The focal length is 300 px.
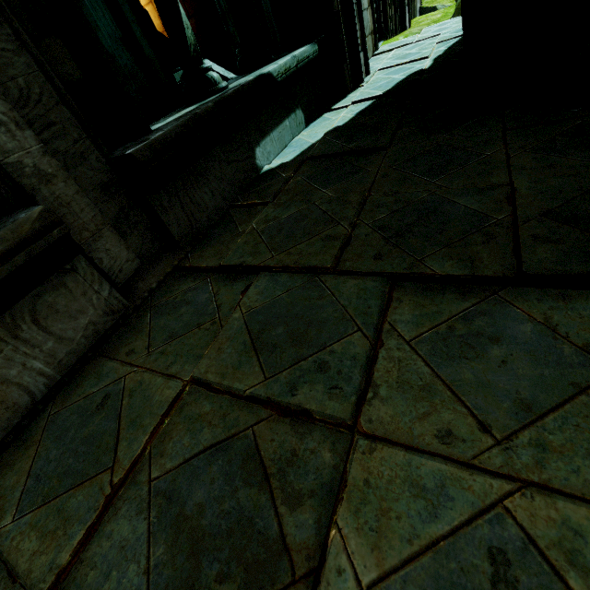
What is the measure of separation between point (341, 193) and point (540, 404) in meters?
1.73

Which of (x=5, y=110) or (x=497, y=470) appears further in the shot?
(x=5, y=110)

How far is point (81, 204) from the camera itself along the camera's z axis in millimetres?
1715

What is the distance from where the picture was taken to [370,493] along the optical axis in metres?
0.86

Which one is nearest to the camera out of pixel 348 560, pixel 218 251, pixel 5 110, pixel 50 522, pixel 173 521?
pixel 348 560

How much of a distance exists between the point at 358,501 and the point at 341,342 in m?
0.56

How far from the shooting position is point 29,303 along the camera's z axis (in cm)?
145

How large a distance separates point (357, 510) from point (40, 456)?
1.41 m

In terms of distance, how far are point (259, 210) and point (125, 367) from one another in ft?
4.86

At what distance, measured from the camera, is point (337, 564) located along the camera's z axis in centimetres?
77

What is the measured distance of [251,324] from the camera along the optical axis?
150 cm

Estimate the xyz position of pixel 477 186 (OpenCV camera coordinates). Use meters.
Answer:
(1.06, -0.63, 1.71)

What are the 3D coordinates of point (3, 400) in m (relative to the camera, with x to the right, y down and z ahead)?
(-1.37, 0.50, 1.39)

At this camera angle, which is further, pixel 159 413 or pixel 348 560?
pixel 159 413

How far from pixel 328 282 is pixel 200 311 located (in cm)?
79

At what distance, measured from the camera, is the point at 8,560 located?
1.04 m

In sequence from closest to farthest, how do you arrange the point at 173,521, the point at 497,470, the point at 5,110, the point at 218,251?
the point at 497,470 → the point at 173,521 → the point at 5,110 → the point at 218,251

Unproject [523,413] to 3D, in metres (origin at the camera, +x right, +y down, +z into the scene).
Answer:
(0.69, 0.36, 0.90)

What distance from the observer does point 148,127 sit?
2.03 metres

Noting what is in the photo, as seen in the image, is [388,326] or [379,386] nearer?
[379,386]

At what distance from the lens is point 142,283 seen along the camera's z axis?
199 cm

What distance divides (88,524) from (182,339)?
2.68 ft

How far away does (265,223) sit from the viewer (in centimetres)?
214
